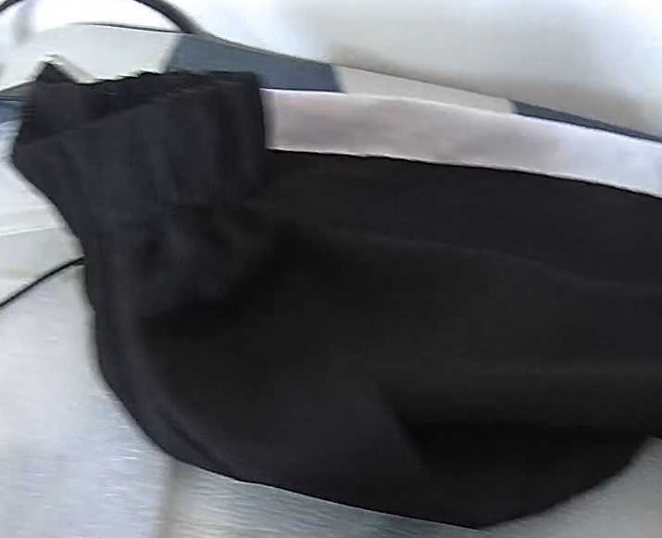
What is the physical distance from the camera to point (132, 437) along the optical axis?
210 millimetres

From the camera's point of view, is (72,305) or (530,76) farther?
(530,76)

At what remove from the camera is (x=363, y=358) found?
0.215 meters

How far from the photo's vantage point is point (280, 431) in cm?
18.9

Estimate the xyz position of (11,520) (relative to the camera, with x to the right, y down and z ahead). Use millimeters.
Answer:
(-100, 73, 184)

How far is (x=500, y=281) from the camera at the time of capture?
244 mm

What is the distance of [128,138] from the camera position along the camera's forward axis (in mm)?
200

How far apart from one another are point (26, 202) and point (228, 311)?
0.126 m

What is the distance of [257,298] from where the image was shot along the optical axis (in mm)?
225

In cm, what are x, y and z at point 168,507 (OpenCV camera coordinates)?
(-5.0, 7.0, 19.2)

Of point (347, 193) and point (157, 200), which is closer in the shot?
point (157, 200)

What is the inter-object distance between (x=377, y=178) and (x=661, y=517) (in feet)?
0.568

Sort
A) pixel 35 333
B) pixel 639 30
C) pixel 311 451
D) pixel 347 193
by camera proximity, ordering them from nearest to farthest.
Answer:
pixel 311 451 < pixel 35 333 < pixel 347 193 < pixel 639 30

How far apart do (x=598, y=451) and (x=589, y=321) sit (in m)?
0.050

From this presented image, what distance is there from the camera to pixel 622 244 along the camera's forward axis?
0.876 feet

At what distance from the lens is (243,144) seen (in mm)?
209

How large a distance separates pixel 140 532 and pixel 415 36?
0.937 ft

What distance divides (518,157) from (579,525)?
182 mm

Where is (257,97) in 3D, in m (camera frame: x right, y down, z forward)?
(-0.023, -0.054, 0.209)

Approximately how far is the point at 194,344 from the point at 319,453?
0.169 feet

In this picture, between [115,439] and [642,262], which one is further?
[642,262]

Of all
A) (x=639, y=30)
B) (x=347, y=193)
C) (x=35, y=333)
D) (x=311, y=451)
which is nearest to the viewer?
(x=311, y=451)

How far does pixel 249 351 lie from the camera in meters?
0.211
